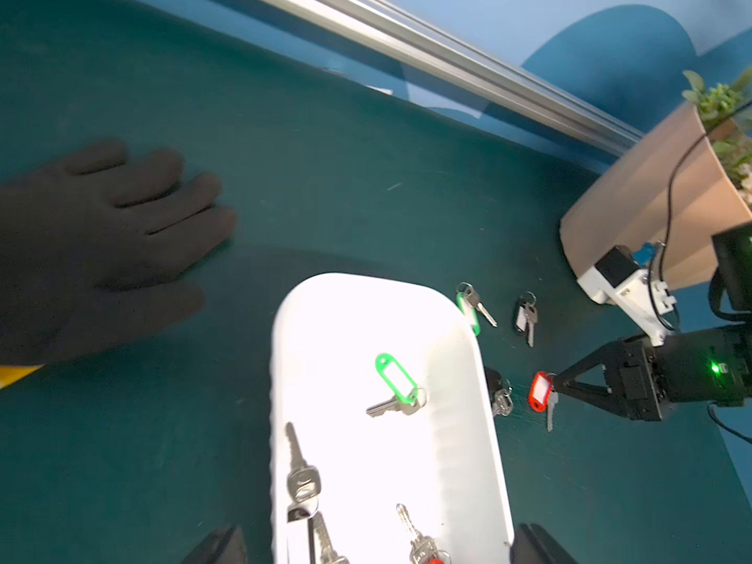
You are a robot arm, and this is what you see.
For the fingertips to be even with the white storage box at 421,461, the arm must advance 15 centimetres.
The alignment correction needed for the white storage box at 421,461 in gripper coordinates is 3 centimetres right and 13 centimetres down.
